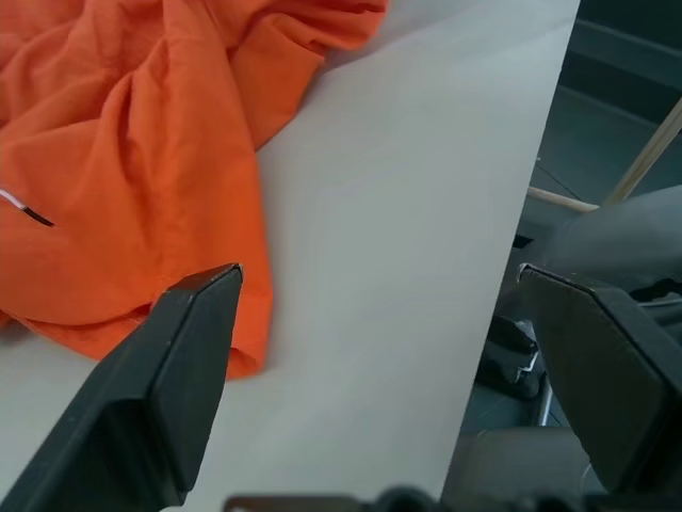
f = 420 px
### I need the depth offset of the spot at (98, 227) relative to the spot at (189, 322), please. (Unit: centimeters)
10.5 centimetres

### At what distance from the camera does the spot at (211, 305) appear (centimeters)?
8.1 centimetres

### Find the distance between the spot at (337, 229) and the camera. (Unit: centimeters)
19.8 centimetres

### What's the range from the camera to the spot at (585, 234) (centimeters)?
41.1 centimetres

